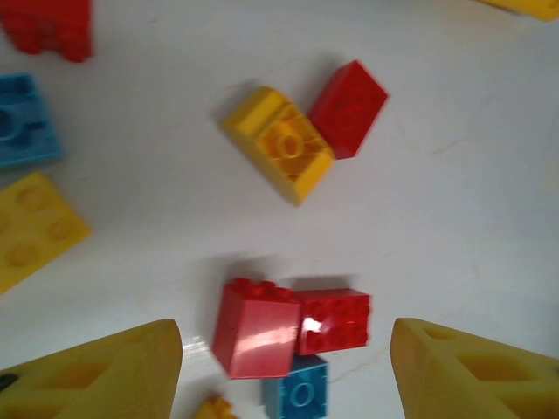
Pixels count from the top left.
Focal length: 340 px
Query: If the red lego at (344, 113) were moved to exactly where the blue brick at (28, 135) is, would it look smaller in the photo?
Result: no
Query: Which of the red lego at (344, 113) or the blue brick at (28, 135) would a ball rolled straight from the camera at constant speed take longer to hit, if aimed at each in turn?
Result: the red lego
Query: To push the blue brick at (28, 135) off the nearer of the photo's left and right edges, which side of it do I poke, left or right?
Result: right
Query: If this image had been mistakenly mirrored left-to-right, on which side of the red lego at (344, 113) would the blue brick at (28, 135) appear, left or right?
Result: right
